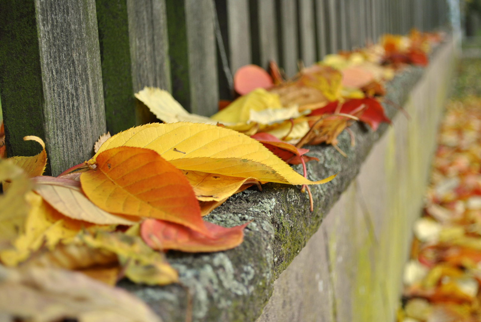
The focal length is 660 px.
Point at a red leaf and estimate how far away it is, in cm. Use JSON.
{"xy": [189, 236], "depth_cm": 26.1}
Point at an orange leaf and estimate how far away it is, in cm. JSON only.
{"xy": [142, 187], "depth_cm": 27.6}
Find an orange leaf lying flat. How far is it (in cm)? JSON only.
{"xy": [209, 151], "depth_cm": 30.7}
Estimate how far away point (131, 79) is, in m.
0.381
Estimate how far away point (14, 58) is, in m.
0.313
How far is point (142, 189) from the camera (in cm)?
27.5
